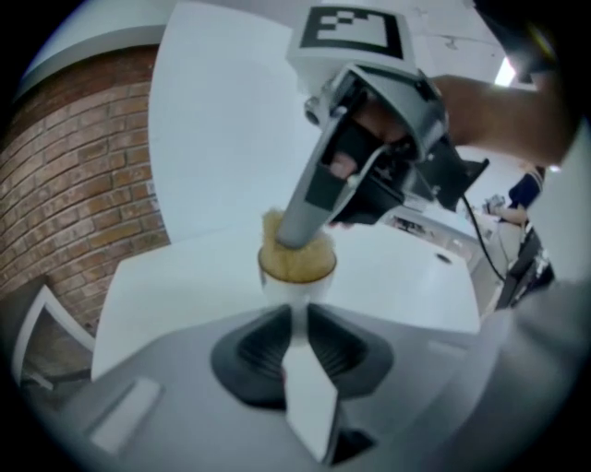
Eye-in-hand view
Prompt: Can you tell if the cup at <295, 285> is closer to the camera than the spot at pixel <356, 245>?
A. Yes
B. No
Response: A. Yes

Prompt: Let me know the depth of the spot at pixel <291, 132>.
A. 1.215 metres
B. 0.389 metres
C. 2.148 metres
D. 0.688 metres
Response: B. 0.389 metres

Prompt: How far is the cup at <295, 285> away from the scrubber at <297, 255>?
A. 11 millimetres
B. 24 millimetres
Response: B. 24 millimetres

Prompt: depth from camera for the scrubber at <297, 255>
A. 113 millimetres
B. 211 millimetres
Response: A. 113 millimetres

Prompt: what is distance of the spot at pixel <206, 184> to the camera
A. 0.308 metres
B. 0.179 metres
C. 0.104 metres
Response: A. 0.308 metres

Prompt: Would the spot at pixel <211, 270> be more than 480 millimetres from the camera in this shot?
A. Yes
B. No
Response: B. No

